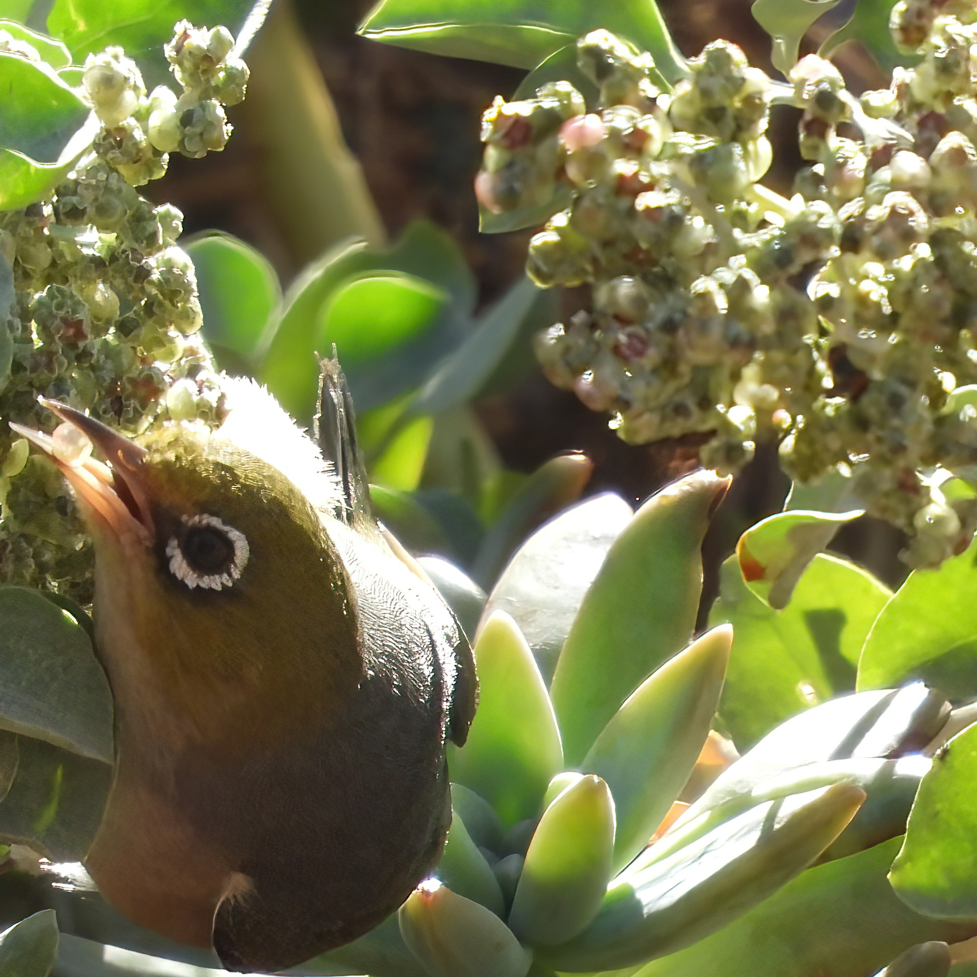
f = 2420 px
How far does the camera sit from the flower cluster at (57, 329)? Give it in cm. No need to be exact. That's 20cm.
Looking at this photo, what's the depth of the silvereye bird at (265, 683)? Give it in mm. The camera is 228mm from the silvereye bird at (265, 683).
